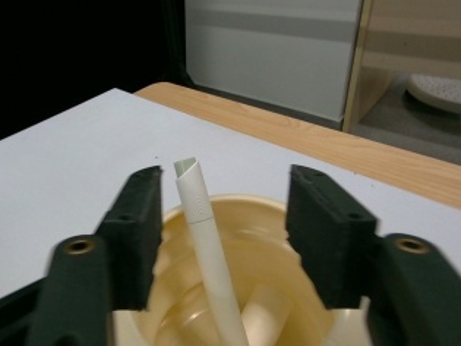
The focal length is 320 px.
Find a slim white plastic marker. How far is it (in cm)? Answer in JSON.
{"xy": [190, 183], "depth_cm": 13.5}
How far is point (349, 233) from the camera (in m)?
0.07
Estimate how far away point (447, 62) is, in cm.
107.3
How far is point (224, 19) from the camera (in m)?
1.52
